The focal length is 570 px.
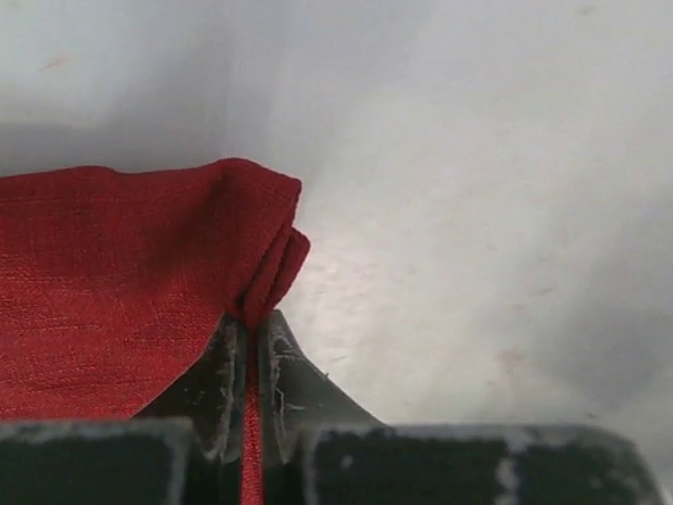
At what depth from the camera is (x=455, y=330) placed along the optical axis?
0.635 ft

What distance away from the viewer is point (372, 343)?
0.617 ft

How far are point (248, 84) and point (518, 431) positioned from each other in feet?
0.370

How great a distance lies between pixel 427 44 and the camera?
137 millimetres

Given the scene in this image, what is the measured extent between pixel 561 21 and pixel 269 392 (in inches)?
4.43

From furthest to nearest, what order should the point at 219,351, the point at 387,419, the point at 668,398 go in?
the point at 668,398
the point at 387,419
the point at 219,351

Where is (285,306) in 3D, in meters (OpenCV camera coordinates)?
(-0.016, 0.016, 0.171)

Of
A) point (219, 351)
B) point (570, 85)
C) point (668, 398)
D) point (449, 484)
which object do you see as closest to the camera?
point (449, 484)

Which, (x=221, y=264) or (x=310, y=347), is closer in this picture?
(x=221, y=264)

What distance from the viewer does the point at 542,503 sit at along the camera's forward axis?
0.109ft

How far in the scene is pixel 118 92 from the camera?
0.410 ft

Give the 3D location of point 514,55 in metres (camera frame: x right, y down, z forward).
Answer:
(0.042, -0.048, 0.144)

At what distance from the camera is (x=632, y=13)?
146 millimetres

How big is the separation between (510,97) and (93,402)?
143mm

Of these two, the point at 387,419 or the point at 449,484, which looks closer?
the point at 449,484

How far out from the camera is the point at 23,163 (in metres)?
0.128

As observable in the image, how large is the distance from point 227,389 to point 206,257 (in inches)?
2.35

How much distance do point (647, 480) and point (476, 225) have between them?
0.139 meters

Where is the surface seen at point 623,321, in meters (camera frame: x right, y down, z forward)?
(0.098, 0.024, 0.209)

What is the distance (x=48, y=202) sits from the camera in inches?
5.09

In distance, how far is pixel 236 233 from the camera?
0.453 ft

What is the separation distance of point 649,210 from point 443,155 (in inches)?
2.84
